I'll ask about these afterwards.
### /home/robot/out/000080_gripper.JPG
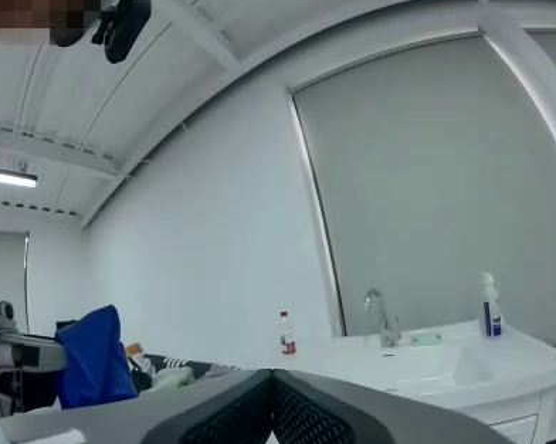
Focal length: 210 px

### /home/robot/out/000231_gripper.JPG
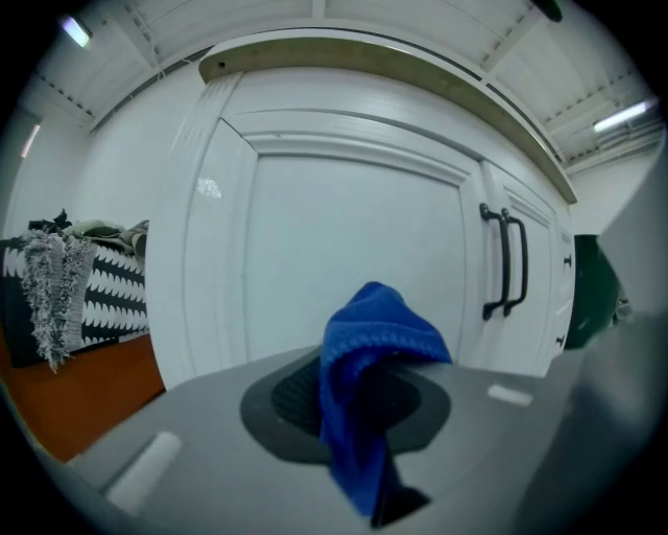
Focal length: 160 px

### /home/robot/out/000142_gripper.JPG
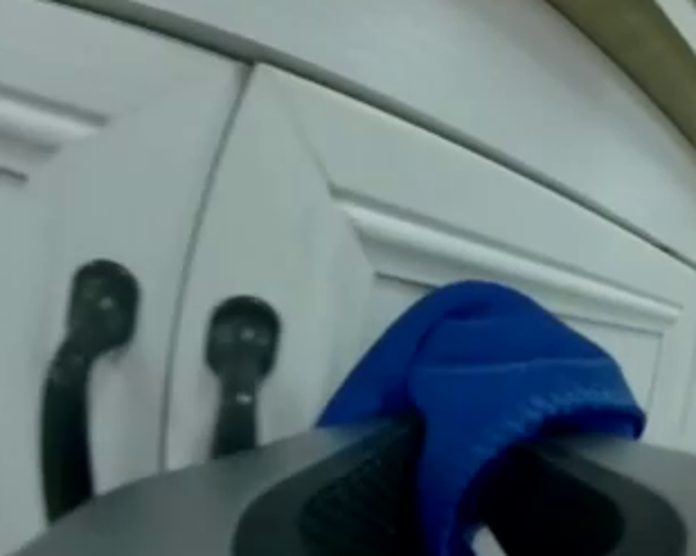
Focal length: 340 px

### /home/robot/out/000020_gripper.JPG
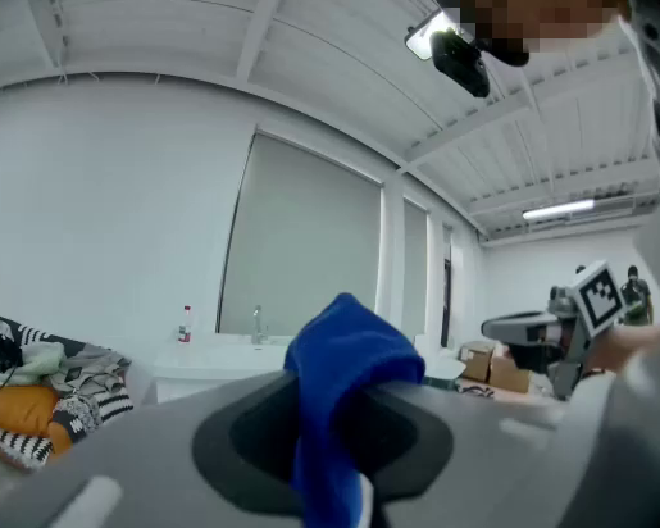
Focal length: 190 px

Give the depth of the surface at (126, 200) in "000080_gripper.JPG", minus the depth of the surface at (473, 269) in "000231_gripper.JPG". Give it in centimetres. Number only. 223.4
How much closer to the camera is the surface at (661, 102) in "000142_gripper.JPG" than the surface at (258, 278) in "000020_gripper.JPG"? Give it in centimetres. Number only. 129.5
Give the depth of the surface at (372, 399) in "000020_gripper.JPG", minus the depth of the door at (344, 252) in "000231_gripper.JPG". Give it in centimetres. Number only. -4.4
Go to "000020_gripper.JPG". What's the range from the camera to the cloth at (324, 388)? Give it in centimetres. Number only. 7.8
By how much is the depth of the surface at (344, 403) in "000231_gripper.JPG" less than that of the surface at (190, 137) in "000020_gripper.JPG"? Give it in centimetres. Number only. 97.8
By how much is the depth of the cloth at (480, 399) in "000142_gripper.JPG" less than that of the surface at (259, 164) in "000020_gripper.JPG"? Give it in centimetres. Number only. 143.3
